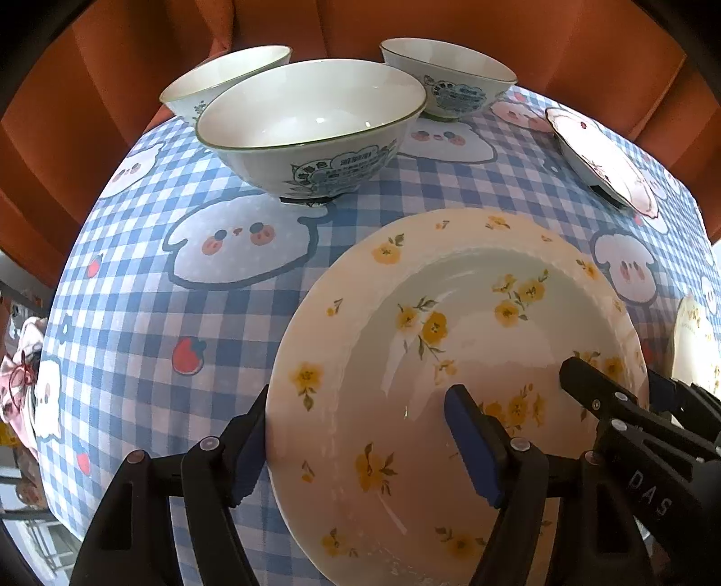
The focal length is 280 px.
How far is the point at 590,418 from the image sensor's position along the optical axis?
0.107m

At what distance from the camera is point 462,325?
0.419ft

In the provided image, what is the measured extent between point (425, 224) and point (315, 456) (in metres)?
0.108

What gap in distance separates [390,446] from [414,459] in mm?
13

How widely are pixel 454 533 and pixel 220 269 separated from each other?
186mm

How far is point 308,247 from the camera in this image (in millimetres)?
156

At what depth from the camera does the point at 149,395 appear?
12.3 cm

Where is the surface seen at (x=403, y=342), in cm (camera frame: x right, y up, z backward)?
(1.8, -1.2, -11.8)

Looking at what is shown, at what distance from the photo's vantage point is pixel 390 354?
114 mm

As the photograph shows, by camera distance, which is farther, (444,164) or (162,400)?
(444,164)

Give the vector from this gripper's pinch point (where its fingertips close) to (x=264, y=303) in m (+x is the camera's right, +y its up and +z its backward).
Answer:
(-0.053, 0.041, -0.013)

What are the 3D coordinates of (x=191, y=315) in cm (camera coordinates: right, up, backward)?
(-10.1, 0.0, -14.0)

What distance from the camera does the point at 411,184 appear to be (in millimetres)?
176

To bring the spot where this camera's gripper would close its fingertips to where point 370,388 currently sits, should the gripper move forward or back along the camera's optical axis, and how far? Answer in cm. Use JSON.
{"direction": "back", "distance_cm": 2.4}

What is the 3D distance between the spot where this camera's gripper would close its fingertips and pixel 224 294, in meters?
0.094

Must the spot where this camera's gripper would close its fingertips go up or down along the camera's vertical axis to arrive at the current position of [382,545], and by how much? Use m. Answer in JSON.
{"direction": "down", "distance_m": 0.050}

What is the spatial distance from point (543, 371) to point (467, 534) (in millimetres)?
90

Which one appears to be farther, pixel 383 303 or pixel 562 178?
pixel 562 178

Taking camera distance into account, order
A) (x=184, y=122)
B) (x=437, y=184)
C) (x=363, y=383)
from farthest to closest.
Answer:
(x=184, y=122)
(x=437, y=184)
(x=363, y=383)

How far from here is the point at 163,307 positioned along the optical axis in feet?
0.466

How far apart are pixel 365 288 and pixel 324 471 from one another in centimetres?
7.0

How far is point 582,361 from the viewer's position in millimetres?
106

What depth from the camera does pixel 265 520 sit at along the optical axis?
0.342 feet

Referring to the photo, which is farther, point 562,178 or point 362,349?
point 562,178

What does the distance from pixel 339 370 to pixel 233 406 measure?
69mm

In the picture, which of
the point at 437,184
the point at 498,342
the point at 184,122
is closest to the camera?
the point at 498,342

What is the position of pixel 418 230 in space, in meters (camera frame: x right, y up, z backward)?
(0.025, 0.038, -0.120)
